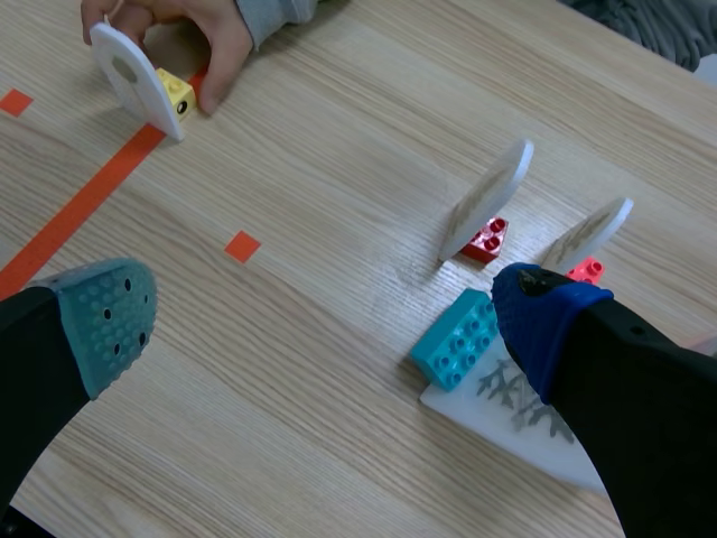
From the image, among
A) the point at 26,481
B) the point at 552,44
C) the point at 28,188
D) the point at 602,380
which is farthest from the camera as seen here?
the point at 552,44

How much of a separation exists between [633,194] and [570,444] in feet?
0.870

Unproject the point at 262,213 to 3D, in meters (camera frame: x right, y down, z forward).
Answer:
(-0.079, -0.041, 0.339)

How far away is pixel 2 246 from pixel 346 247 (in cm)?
24.5

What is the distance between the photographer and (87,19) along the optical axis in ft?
1.014

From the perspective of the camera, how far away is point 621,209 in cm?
26.4

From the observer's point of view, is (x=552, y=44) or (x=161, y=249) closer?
(x=161, y=249)

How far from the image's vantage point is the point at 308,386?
0.302m

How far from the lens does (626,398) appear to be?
0.240 ft

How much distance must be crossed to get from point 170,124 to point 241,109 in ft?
0.199

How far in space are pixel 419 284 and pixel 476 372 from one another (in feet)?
0.261

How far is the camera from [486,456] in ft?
0.986

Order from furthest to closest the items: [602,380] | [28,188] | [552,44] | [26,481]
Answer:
1. [552,44]
2. [28,188]
3. [26,481]
4. [602,380]

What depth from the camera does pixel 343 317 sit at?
0.320 metres

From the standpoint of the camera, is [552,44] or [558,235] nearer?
[558,235]

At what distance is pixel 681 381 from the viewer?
2.45 inches

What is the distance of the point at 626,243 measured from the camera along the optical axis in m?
0.369

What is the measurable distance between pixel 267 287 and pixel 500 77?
29.1 cm

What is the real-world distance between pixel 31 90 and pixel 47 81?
1.4 centimetres

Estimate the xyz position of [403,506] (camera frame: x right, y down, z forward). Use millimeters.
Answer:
(25, 156, 285)

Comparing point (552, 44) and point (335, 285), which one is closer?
point (335, 285)

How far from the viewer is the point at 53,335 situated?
80 mm

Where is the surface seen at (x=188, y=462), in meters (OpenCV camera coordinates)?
(-0.113, 0.125, 0.278)
